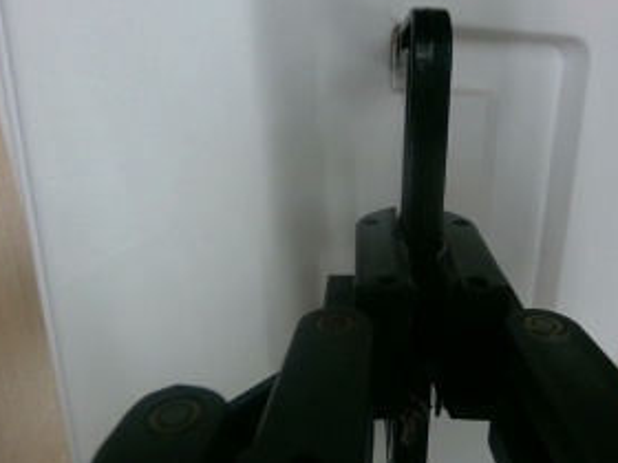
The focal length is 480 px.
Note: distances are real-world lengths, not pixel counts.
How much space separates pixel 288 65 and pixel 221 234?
107 millimetres

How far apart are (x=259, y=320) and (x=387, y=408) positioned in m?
0.234

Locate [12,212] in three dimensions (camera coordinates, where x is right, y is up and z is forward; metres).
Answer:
(-0.154, 0.010, 0.268)

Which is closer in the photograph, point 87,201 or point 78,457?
point 87,201

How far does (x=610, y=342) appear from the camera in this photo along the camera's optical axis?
1.248 ft

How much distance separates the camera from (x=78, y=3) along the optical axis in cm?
25.4

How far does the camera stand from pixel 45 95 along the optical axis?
0.259m

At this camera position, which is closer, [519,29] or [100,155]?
[100,155]

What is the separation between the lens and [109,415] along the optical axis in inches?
11.89

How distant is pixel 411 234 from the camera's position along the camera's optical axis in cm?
9.1

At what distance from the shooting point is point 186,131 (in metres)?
0.277

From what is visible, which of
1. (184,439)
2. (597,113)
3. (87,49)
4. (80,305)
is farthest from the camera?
(597,113)

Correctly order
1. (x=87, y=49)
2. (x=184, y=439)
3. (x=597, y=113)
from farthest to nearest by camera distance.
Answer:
(x=597, y=113), (x=87, y=49), (x=184, y=439)

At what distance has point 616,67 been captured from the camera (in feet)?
1.056

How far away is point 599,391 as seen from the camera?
0.056m

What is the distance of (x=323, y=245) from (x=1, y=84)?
189 mm

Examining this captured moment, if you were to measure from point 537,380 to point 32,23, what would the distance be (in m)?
0.281

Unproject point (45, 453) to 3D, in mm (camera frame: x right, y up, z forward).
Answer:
(-152, -130, 298)

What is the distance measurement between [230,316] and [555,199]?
24.5cm

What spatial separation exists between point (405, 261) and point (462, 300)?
0.014 m

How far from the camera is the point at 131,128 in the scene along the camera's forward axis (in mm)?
271

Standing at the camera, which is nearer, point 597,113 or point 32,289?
point 32,289

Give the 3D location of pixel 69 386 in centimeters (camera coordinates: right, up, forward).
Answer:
(-13.7, -9.0, 29.4)
